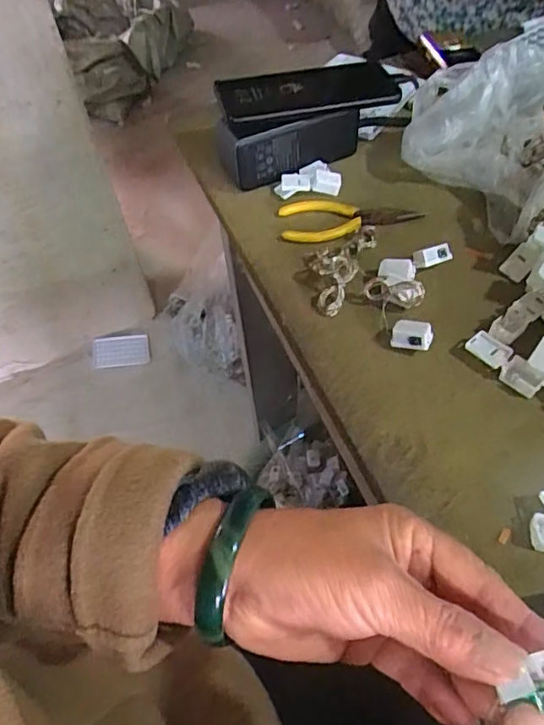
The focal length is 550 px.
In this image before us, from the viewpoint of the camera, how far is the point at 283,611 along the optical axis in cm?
21.9

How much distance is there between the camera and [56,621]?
0.244 m

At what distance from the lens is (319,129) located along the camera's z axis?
0.493m

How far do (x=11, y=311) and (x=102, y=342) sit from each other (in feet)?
0.710

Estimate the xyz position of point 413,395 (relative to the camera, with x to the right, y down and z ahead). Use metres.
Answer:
(0.097, 0.022, 0.374)

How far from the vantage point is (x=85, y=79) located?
63.29 inches

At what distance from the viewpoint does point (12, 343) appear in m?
1.228

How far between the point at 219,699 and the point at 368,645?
0.178m

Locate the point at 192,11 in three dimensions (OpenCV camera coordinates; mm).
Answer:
(-311, -1369, 2129)

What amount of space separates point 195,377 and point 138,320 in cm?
23.0

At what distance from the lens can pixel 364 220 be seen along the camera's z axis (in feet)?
1.541

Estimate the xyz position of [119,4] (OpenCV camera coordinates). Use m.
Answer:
(-0.524, -1.229, 1.875)

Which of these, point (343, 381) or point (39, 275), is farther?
point (39, 275)

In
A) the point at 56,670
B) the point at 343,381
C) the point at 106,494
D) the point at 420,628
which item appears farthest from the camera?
the point at 343,381

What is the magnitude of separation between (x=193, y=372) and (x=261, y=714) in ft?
2.912

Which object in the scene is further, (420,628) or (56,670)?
(56,670)

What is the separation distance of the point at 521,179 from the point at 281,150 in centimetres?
20.7

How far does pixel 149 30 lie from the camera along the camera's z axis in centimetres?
167.4

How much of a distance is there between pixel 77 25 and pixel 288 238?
1.755 m

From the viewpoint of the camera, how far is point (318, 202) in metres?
0.491

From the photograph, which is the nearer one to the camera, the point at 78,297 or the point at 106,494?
the point at 106,494

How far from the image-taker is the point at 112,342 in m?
1.295

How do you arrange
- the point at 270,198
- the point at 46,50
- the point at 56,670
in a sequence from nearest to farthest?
the point at 56,670 → the point at 270,198 → the point at 46,50
